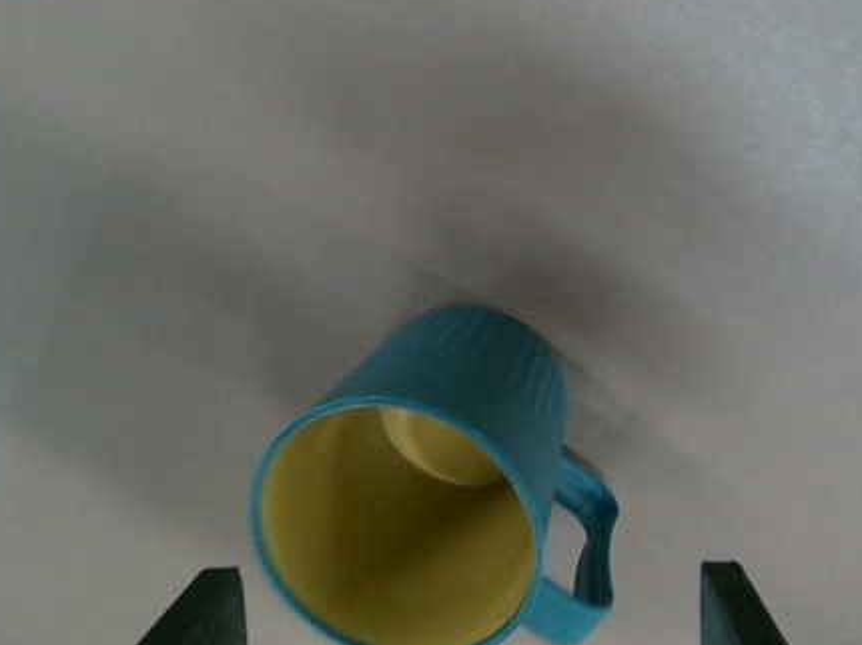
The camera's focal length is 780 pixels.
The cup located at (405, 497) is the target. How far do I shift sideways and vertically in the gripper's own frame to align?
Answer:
The gripper should go 3.1cm left and 2.9cm down.
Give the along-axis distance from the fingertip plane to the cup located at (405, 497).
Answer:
About 11.9cm, forward only.
